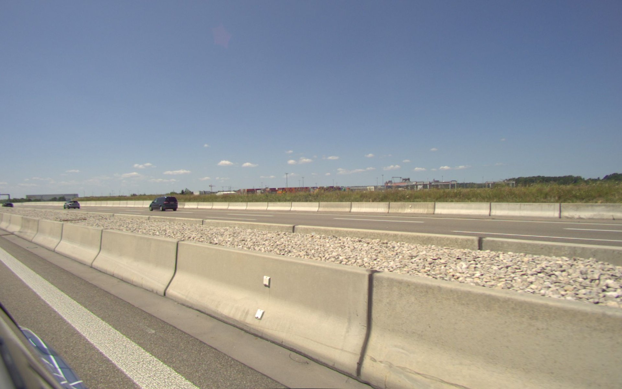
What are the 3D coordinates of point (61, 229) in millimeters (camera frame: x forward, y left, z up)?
(9755, 7384, -1041)

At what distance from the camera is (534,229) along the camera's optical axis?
1283cm

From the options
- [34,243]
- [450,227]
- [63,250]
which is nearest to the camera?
[63,250]

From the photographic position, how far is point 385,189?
2969 centimetres

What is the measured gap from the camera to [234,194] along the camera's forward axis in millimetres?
44683

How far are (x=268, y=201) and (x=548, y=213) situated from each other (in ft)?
89.7

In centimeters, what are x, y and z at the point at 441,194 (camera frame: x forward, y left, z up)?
(2583, -1084, -6)

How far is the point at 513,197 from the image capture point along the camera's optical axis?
22.4 meters

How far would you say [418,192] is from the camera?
1094 inches

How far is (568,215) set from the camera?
17.9 metres

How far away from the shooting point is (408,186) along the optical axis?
2880 centimetres

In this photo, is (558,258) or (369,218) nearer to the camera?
(558,258)

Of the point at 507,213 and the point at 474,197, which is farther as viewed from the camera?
the point at 474,197

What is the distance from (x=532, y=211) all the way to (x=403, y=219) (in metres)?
7.45

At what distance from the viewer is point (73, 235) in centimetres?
881

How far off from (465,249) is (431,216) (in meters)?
18.8

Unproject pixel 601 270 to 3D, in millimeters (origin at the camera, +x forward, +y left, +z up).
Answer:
(2833, -2587, -658)

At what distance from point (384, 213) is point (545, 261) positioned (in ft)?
73.3

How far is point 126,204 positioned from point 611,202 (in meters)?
65.6

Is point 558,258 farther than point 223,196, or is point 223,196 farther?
point 223,196

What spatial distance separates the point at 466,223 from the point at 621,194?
10.8 m

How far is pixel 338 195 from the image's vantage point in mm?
32662

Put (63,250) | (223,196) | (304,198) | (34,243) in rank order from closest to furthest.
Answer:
1. (63,250)
2. (34,243)
3. (304,198)
4. (223,196)
